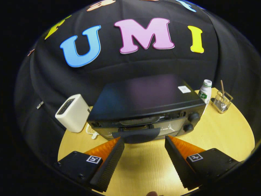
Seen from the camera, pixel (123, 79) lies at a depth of 0.658 meters.
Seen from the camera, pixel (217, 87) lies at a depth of 0.619 meters.
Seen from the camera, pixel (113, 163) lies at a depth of 0.079 meters.
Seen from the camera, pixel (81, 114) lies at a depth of 0.466 meters.
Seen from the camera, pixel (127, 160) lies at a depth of 0.247 meters.
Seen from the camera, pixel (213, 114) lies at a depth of 0.285 meters.
